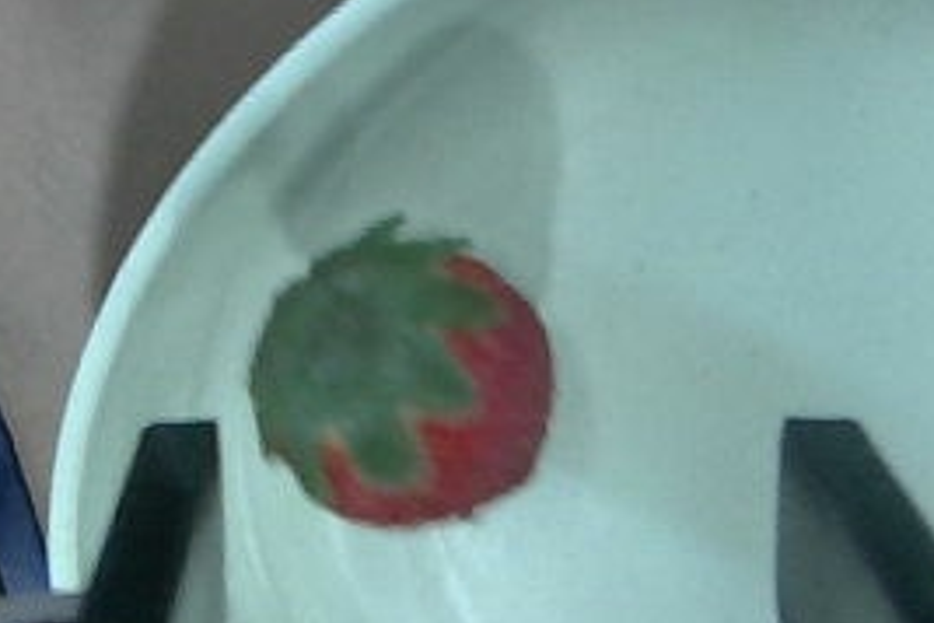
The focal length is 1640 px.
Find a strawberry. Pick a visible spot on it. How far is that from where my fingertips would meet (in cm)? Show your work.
Where the fingertips would meet: at (505, 497), depth ≈ 15.9 cm
Strawberry: at (404, 369), depth ≈ 16.8 cm
Forward = object depth − fingertip depth = 16.8 − 15.9 = 0.9 cm
Right of the fingertips ≈ -1.0 cm
Down from the fingertips ≈ -1.1 cm
Distance = √(forward² + right² + down²) = √(0.9² + (-1.0)² + (-1.1)²) = 1.7 cm
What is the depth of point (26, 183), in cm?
19.0
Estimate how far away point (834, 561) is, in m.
0.134
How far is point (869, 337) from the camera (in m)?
0.197
